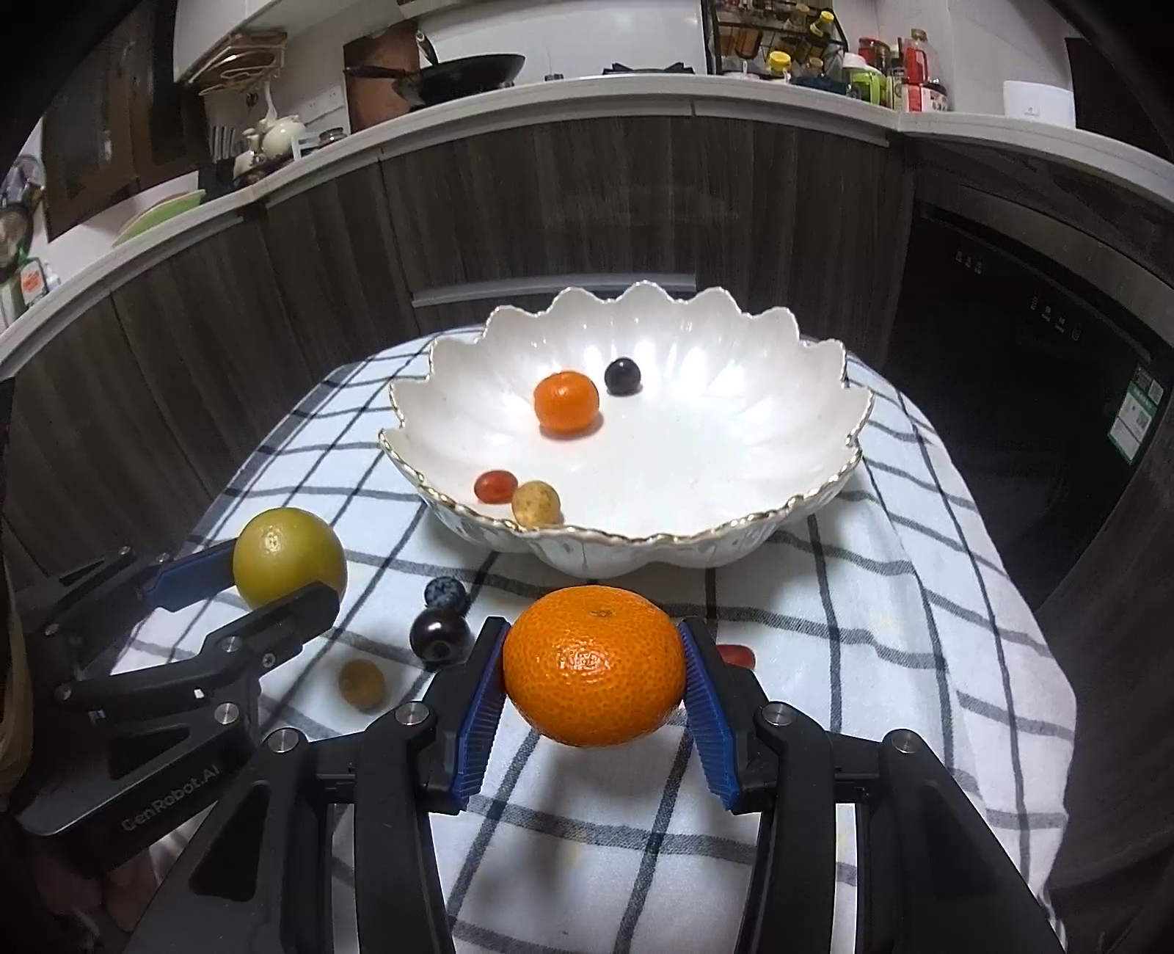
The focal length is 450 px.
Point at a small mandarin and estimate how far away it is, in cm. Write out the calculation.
Pixel: (566, 403)
Edge pixels: (558, 372), (576, 438)
Size in the image = sqrt((576 - 558)**2 + (438 - 372)**2) = 68 px
Physical size ~ 4.5 cm
Distance from the camera = focal length * physical size / size in the image = 450 * 4.5 / 68 = 29.8 cm
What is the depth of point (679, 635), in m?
0.109
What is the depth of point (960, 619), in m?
0.168
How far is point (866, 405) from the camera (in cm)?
19.8
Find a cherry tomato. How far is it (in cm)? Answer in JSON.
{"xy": [494, 485], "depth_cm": 24.5}
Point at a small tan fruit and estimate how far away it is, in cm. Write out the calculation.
Pixel: (536, 503)
Edge pixels: (511, 506), (560, 503)
Size in the image = sqrt((560 - 511)**2 + (506 - 503)**2) = 49 px
Physical size ~ 2.5 cm
Distance from the camera = focal length * physical size / size in the image = 450 * 2.5 / 49 = 23.0 cm
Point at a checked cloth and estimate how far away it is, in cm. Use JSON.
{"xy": [881, 624], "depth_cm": 17.9}
